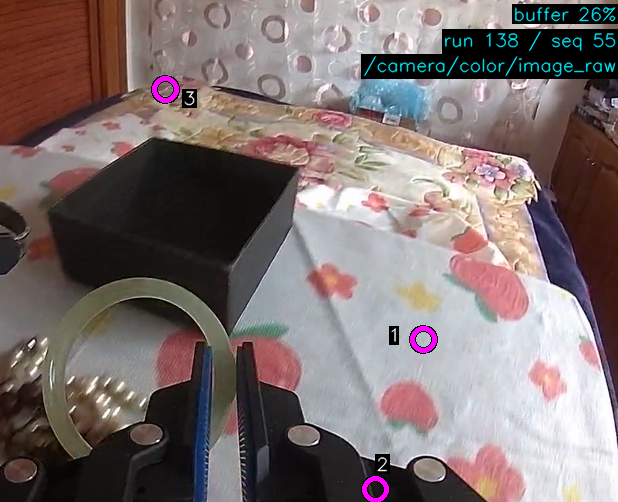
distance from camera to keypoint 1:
257 mm
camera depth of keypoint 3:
1335 mm
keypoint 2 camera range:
72 mm
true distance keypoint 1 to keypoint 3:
1389 mm
